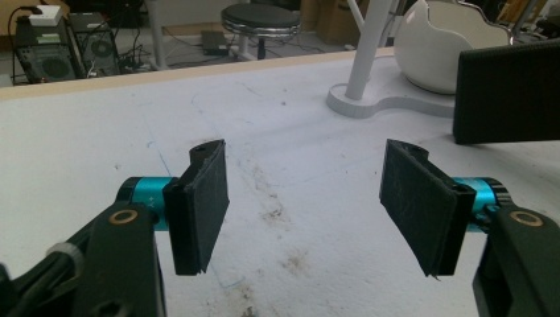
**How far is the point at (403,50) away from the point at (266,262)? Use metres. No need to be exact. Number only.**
0.31

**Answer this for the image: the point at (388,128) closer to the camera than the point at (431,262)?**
no

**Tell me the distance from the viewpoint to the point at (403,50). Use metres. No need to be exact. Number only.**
0.35

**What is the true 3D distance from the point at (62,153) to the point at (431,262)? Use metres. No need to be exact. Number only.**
0.26

